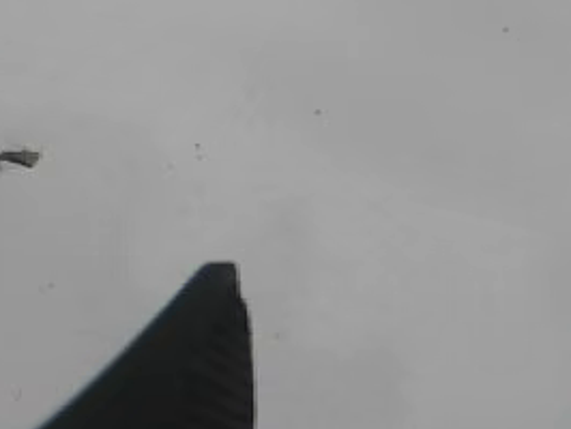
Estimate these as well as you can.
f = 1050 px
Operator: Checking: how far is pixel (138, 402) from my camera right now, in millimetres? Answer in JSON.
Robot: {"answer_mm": 92}
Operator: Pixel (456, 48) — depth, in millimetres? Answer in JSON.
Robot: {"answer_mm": 282}
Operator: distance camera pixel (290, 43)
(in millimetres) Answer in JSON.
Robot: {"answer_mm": 287}
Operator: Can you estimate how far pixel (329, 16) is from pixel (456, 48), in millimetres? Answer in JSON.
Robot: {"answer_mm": 36}
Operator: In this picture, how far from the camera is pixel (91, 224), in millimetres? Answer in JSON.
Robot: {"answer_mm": 307}
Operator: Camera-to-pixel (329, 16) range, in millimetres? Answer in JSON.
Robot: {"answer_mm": 284}
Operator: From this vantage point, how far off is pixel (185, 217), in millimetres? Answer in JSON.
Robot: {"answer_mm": 303}
